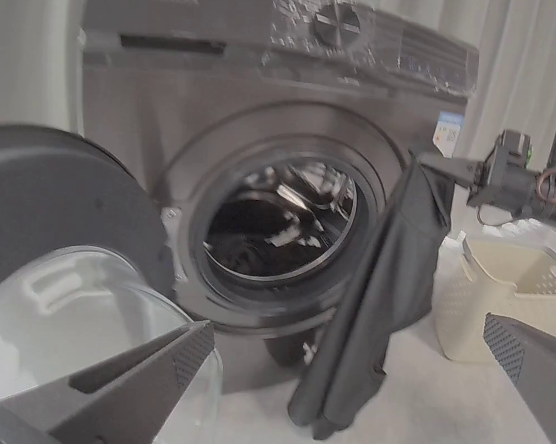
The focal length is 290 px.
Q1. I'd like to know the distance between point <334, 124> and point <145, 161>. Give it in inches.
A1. 10.0in

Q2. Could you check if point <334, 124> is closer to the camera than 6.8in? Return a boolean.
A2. False

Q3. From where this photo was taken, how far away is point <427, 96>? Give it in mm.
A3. 380mm

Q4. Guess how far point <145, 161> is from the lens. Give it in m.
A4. 0.347m

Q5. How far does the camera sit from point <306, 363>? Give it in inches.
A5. 27.1in

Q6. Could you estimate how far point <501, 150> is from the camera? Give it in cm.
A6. 22.8cm

